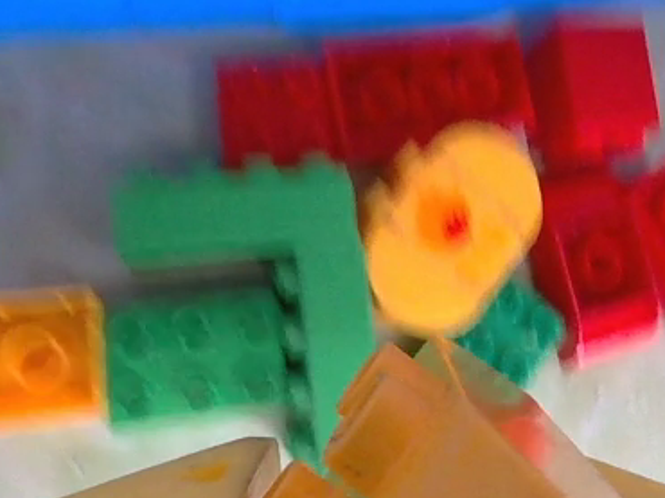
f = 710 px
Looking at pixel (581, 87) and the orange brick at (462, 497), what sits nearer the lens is the orange brick at (462, 497).
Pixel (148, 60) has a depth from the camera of 22.0cm.
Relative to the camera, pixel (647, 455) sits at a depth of 24.6cm.
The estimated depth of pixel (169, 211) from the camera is 18.7cm.
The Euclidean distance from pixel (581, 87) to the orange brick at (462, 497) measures 18.1cm.
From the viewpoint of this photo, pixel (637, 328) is 22.6cm away.
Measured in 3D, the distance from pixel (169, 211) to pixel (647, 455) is 18.4cm.
